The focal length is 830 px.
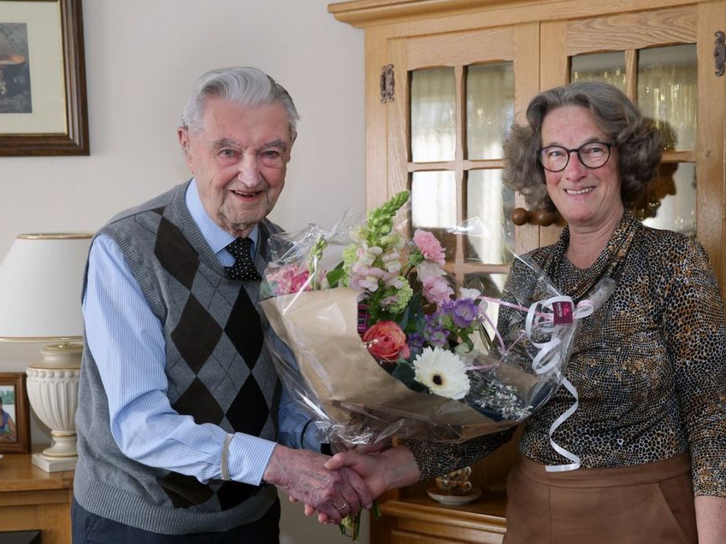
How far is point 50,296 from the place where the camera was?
2417 mm

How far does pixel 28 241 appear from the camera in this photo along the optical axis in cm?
246

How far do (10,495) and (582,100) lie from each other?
6.30ft

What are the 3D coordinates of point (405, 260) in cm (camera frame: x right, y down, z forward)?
(7, -2, 142)

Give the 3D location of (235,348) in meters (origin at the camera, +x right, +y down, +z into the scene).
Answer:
(-0.25, 0.15, 1.65)

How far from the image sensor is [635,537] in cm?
163

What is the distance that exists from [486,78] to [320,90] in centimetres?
60

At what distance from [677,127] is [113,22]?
187 centimetres

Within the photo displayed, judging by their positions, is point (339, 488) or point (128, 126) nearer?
point (339, 488)

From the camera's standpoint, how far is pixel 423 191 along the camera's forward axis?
8.99 feet

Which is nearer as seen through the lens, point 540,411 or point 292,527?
point 540,411

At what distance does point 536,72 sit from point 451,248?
59 cm

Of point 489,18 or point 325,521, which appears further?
point 489,18

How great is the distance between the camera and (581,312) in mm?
1490

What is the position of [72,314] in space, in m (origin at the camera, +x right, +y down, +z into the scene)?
(-0.85, 0.12, 2.44)

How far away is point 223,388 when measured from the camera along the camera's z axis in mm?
1630

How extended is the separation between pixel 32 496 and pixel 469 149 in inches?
66.5

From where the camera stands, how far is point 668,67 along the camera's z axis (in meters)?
2.32

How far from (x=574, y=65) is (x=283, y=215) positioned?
43.5 inches

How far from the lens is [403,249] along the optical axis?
143 cm

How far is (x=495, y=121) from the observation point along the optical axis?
2.61 meters
